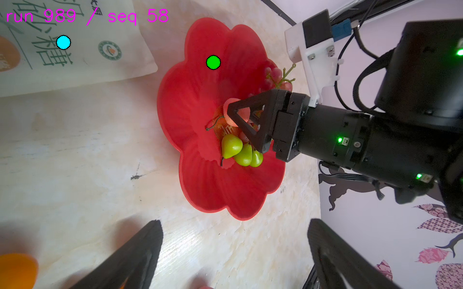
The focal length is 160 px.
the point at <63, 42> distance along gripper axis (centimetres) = 8.8
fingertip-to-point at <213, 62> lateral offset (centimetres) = left: 2.6
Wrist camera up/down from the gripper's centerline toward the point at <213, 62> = up
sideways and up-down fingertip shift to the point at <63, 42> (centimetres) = left: 13.6 and up: 9.3
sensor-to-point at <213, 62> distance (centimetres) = 22.5
